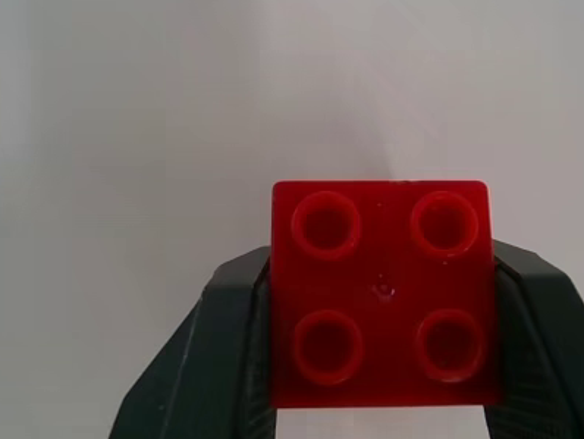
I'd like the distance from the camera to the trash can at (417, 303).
No trash can in this image.
